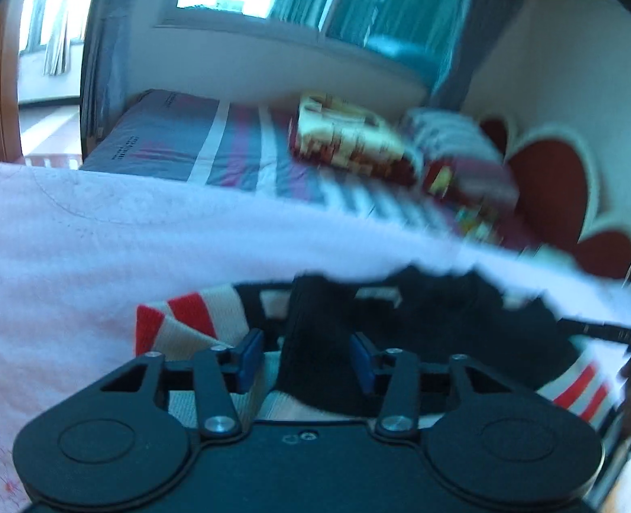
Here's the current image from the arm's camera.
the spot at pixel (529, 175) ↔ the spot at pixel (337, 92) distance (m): 1.1
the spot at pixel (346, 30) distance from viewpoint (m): 1.3
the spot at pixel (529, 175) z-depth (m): 1.3
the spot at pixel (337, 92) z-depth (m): 1.4
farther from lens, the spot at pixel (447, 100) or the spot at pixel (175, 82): spot at pixel (447, 100)
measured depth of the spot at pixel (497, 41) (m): 1.2
